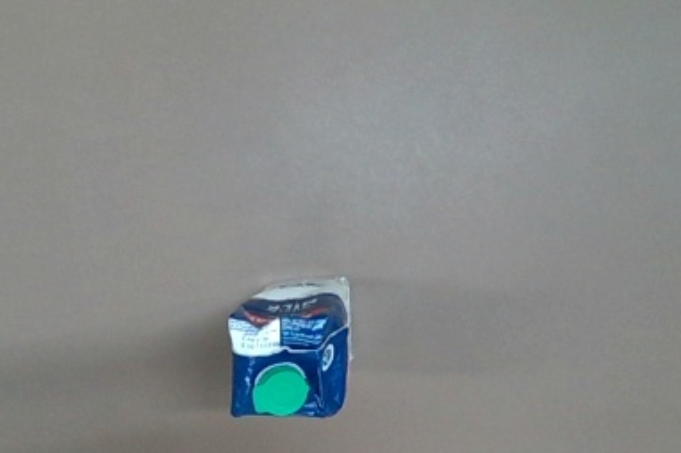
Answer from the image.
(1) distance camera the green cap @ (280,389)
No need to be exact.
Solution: approximately 17 inches
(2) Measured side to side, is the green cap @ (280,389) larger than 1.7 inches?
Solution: no
